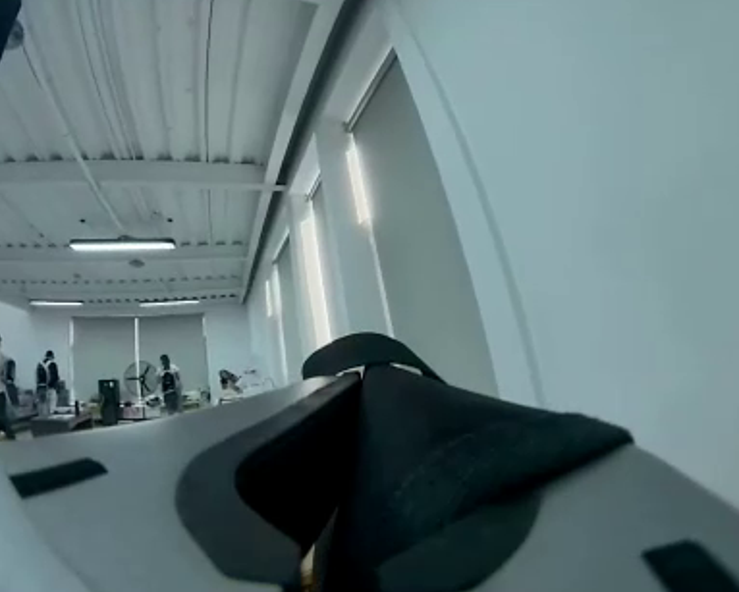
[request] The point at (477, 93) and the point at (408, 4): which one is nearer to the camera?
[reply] point at (477, 93)
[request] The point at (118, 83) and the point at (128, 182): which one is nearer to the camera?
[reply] point at (118, 83)
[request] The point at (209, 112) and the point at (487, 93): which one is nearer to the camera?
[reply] point at (487, 93)
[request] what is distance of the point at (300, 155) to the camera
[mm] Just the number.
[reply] 2012
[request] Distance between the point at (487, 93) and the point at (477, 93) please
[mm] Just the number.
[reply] 33
